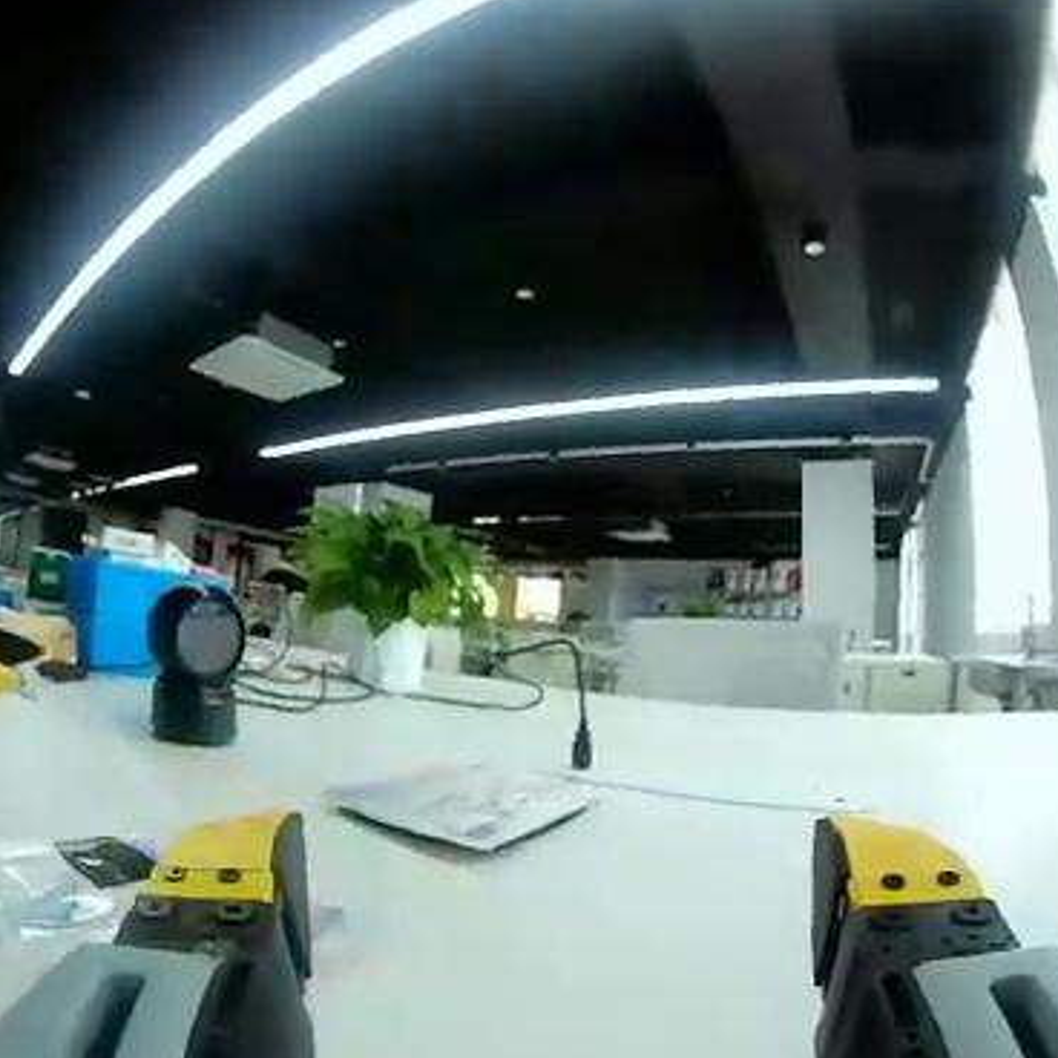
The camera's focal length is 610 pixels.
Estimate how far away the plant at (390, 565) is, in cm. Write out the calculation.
Physical span ≈ 19.5 cm
Opposite edges: (388, 504), (393, 625)
Span in pixels = √((393 − 388)² + (625 − 504)²) = 121 px
Depth = focal length × physical span ÷ span in pixels = 610 × 19.5 ÷ 121 = 98.3 cm
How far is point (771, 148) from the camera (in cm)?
208.1
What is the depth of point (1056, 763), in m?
0.452
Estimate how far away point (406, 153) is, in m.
2.256
